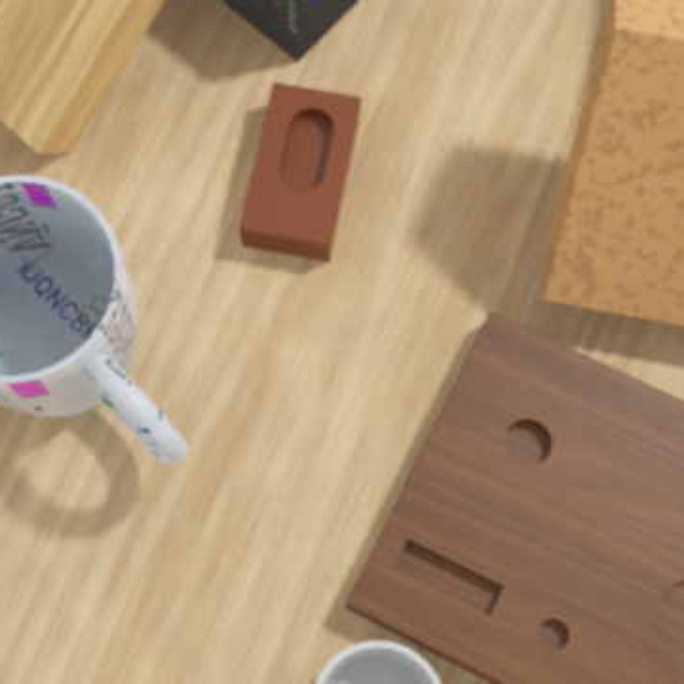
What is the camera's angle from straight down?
About 16°.
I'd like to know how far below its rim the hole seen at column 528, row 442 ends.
About 6 millimeters.
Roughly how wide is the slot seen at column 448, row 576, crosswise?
About 11 millimeters.
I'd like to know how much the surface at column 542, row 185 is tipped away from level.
About 0°.
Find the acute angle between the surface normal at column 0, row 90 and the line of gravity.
About 33°.
